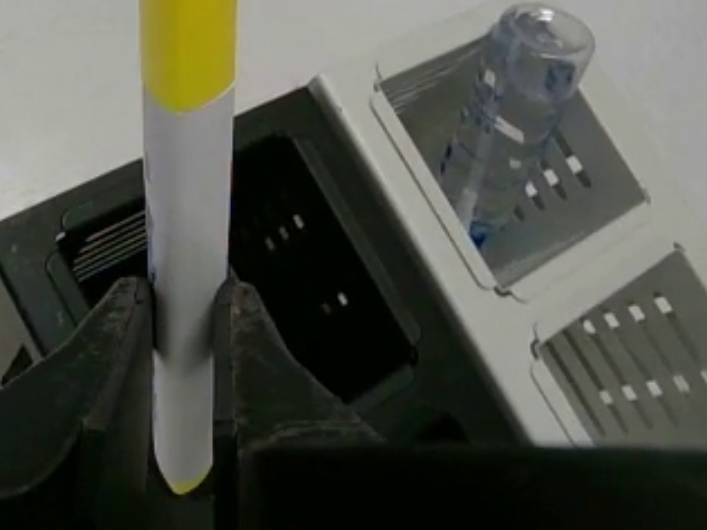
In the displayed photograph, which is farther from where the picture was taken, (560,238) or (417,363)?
(560,238)

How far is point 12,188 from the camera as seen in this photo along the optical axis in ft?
1.126

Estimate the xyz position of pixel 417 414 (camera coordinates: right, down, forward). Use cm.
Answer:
(1.7, 4.1, 25.0)

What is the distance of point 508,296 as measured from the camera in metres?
0.275

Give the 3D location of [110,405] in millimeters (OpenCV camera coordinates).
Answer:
(-25, 15, 90)

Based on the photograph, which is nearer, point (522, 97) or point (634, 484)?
point (634, 484)

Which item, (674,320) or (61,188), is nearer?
(674,320)

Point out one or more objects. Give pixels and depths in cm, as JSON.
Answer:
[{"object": "yellow-tipped white stick", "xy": [186, 175], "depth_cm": 12.5}, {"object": "black bins", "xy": [16, 298], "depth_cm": 21.0}]

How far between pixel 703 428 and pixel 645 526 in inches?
12.71

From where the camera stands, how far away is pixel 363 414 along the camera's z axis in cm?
24.3

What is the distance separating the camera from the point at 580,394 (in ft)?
1.083

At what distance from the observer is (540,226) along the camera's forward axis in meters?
0.342

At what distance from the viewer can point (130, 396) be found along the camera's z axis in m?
0.092

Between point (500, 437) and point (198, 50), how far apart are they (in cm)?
17.7

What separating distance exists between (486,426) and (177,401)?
131mm

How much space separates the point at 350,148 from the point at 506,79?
2.50 inches

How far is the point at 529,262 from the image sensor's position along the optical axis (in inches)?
11.47

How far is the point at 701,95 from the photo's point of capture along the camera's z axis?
1.774ft
